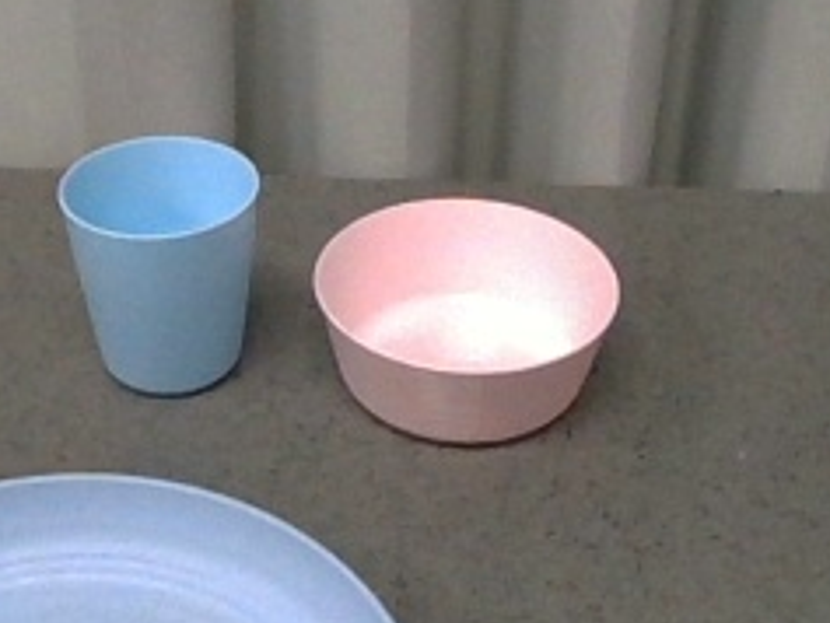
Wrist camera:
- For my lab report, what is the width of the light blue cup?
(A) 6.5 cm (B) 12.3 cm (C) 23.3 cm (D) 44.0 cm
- (A)
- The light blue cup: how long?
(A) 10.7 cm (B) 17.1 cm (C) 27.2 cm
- (A)
